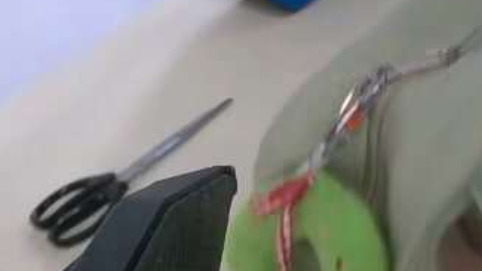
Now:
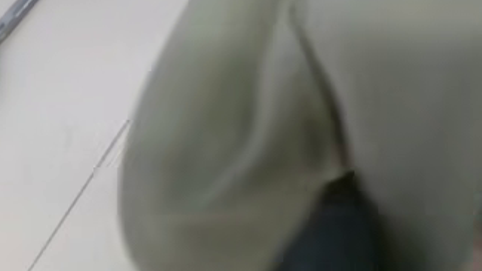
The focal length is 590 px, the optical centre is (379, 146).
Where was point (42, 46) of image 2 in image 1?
hidden
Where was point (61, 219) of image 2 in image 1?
out of view
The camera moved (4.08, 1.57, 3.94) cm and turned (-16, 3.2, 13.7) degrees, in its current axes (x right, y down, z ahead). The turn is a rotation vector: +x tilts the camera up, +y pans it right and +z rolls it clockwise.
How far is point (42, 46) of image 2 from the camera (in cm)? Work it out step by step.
In image 1: hidden, so can't triangulate
Depth by eye ≈ 36.3 cm
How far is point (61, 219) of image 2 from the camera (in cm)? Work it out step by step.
In image 1: out of view, so can't triangulate
Depth by eye ≈ 29.2 cm
